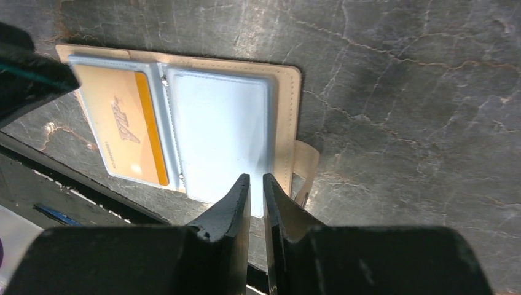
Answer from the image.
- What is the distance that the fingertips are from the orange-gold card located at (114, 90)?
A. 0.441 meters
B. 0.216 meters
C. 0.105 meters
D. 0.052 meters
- C
